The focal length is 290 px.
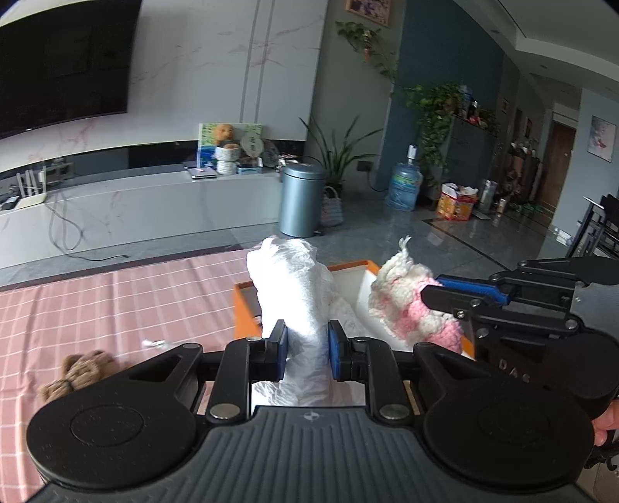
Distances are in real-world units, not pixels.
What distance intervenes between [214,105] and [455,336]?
1.746 metres

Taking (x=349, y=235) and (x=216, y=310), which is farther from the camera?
(x=349, y=235)

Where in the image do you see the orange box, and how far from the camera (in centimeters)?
(242, 306), 31.7 centimeters

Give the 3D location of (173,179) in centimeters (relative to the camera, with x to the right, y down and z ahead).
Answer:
(-76.3, -43.6, 142.1)

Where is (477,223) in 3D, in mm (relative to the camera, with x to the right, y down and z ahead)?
(1717, -365, 2613)

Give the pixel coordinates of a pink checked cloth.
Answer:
(97, 302)

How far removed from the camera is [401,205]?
245.3cm

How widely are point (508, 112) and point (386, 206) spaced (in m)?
2.952

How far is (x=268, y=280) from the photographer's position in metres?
0.151

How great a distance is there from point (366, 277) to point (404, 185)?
7.041 ft

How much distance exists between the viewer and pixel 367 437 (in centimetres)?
5.4

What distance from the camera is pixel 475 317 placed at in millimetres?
137

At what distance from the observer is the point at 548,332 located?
0.099 meters

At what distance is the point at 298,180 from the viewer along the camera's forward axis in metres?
1.534

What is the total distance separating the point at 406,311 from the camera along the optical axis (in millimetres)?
202

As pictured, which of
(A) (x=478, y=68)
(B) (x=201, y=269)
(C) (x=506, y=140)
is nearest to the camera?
(B) (x=201, y=269)

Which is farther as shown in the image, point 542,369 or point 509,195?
point 509,195

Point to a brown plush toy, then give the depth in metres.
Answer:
(77, 373), 0.228 metres

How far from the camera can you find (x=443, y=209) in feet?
8.309

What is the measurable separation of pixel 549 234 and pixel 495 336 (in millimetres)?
4310
